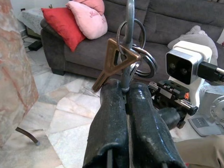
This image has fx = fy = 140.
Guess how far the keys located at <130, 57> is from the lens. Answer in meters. 0.084 m.
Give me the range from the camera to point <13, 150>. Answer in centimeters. 90.4 cm.
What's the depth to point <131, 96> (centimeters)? 8.5 cm.
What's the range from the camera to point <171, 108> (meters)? 0.179 m.
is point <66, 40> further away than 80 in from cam Nope.
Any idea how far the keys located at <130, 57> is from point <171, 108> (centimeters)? 12.3 cm.
